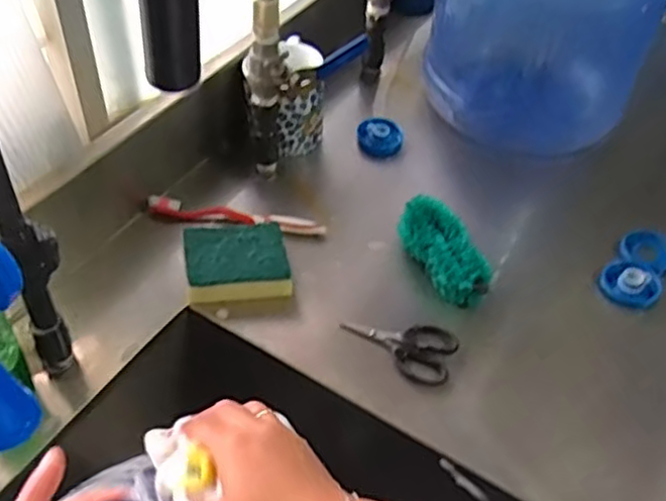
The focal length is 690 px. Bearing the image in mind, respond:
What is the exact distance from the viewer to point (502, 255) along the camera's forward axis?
85.7 cm

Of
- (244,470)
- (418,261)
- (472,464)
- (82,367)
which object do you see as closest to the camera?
(244,470)

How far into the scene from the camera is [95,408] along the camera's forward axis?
600mm

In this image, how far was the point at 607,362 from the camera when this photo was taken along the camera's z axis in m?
0.78

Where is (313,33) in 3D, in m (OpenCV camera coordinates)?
(-0.027, -0.300, 0.955)

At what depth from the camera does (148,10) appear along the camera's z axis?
0.748 ft

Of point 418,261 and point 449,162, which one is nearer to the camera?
point 418,261

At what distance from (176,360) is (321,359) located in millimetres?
142

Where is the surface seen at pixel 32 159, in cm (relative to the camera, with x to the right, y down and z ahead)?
(-26.2, -8.0, 60.0)

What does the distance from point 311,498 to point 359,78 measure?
0.67 meters

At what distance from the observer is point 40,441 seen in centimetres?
57.1

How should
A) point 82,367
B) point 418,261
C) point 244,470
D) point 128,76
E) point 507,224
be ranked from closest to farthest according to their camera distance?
point 244,470 < point 82,367 < point 418,261 < point 128,76 < point 507,224

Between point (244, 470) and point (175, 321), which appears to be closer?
point (244, 470)

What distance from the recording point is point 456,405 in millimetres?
600

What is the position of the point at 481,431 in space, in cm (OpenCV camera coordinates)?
(12.6, 15.3, 58.1)

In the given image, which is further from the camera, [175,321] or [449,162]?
[449,162]

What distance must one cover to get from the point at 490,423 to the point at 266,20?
0.42 m

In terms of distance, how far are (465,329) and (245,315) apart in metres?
0.22

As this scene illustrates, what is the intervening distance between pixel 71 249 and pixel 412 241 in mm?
340

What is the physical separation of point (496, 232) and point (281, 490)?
1.783 feet

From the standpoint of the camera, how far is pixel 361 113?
3.113 feet

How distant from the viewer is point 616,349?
780 mm

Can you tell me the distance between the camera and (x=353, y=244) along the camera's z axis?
721mm
